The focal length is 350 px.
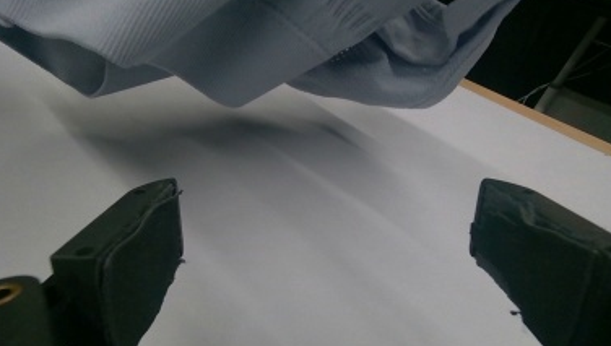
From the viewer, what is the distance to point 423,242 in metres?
0.220

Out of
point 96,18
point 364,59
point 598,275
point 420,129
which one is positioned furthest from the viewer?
point 420,129

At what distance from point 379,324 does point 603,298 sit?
0.121 m

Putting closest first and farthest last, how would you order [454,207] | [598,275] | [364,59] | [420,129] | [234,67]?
[598,275], [234,67], [364,59], [454,207], [420,129]

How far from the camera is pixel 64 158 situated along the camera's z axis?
8.49 inches

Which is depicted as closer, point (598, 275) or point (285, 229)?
point (598, 275)

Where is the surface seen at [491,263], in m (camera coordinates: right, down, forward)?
(0.046, 0.023, 0.089)

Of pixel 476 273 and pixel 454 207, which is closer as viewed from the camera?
pixel 476 273

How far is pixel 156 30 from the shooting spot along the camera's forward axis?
0.144 m

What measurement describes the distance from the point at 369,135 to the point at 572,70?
1.504 m

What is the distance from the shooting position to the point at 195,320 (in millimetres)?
155

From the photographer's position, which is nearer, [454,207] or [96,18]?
[96,18]

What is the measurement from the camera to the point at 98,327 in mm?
60

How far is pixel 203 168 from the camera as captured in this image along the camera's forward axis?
0.234 m

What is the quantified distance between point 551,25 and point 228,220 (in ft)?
6.377

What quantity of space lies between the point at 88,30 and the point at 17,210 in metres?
0.106

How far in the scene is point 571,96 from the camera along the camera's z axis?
4.670ft

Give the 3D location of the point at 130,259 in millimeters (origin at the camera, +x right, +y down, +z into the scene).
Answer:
(-34, 17, 67)

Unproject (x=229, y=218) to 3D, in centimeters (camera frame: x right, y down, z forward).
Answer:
(-4.4, 2.6, 20.5)

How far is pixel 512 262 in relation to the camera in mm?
82

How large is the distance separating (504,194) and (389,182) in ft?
0.576

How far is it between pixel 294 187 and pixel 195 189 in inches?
2.51

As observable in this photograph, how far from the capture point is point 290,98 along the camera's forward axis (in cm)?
33.4
